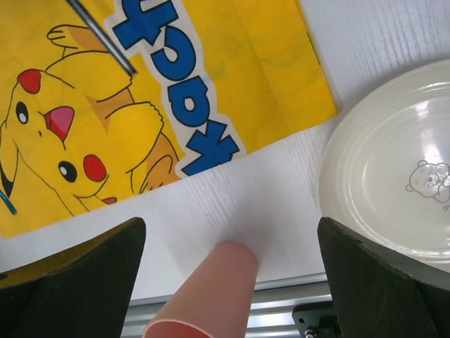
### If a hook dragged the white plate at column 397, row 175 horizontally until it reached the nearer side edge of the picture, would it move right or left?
right

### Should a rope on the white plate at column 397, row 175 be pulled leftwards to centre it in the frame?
yes

